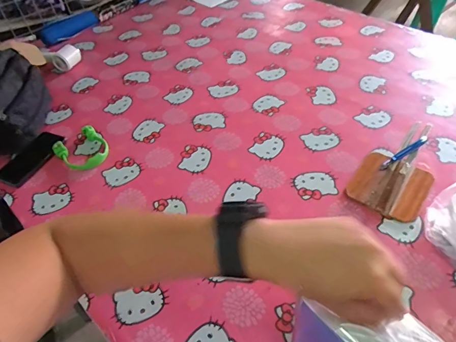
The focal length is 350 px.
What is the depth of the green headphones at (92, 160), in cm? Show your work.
Edges: (63, 162), (104, 138)
Actual size parallel to the image plane ≈ 11.1 cm
Size in the image = √((104 − 63)² + (162 − 138)²) = 48 px
Distance from the camera = focal length × actual size ÷ size in the image = 350 × 11.1 ÷ 48 = 80.9 cm
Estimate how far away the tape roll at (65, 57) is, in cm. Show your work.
Edges: (54, 67), (79, 49)
Actual size parallel to the image plane ≈ 9.5 cm
Size in the image = √((79 − 54)² + (67 − 49)²) = 31 px
Distance from the camera = focal length × actual size ÷ size in the image = 350 × 9.5 ÷ 31 = 107.3 cm
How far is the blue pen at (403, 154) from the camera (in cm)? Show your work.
Edges: (379, 169), (427, 137)
Actual size parallel to the image plane ≈ 9.7 cm
Size in the image = √((427 − 379)² + (169 − 137)²) = 58 px
Distance from the camera = focal length × actual size ÷ size in the image = 350 × 9.7 ÷ 58 = 58.5 cm
